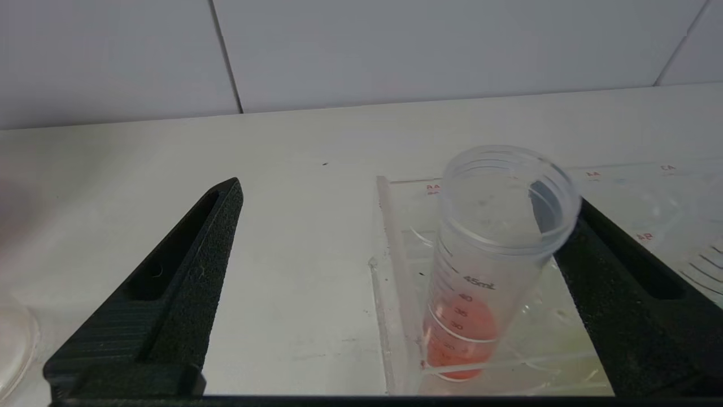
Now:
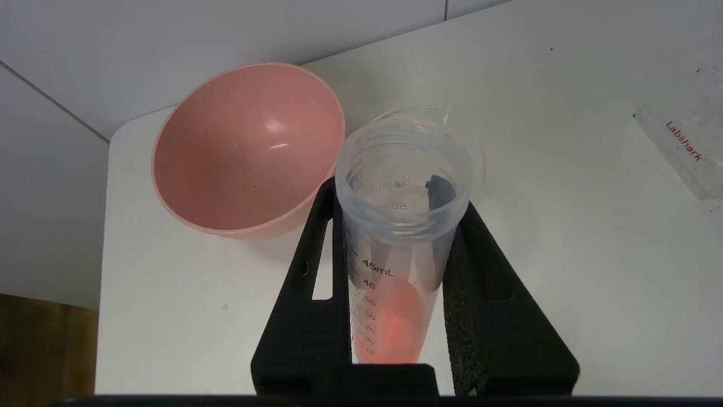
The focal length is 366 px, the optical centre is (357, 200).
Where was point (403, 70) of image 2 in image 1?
[142, 156]
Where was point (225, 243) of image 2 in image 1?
out of view
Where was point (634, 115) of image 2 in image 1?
[369, 264]
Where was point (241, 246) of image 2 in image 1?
out of view
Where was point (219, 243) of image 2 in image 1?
out of view
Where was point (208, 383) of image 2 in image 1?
out of view
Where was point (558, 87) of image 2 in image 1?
[298, 210]
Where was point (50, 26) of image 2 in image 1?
out of view
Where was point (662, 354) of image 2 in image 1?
out of view
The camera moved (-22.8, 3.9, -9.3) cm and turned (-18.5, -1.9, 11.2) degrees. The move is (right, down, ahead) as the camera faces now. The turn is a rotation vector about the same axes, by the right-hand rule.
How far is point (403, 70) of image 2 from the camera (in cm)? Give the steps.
Same point in image 1: (142, 156)
Lens distortion: small
Without the rotation = (142, 156) rotated by (18.5, 1.9, -11.2) degrees = (126, 76)
Disparity in x = 126 - 403 = -277 px
Pixels from centre = 126 - 357 = -231 px
Depth = (focal length * move right - pixels from centre * move ahead) / disparity = (366 * (-22.8) - (-231) * (-9.3)) / (-277) = (-8344.8 - 2148.3) / (-277) = -10493.1 / (-277) = 37.9 cm
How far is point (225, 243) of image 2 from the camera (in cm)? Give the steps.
Same point in image 1: out of view, so can't triangulate
Depth: about 32.8 cm
